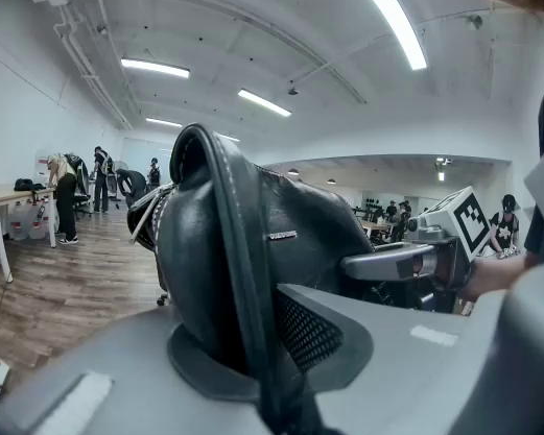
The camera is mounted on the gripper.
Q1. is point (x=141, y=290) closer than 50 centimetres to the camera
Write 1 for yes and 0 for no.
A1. 0

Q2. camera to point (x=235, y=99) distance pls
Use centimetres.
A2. 399.2 centimetres.

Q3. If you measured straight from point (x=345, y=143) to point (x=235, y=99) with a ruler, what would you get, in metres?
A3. 3.441 metres.

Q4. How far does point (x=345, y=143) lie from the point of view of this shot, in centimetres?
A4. 318.0 centimetres.

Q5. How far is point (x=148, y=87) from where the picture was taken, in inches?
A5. 120.1 inches.

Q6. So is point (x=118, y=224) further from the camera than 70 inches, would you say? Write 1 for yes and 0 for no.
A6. 1

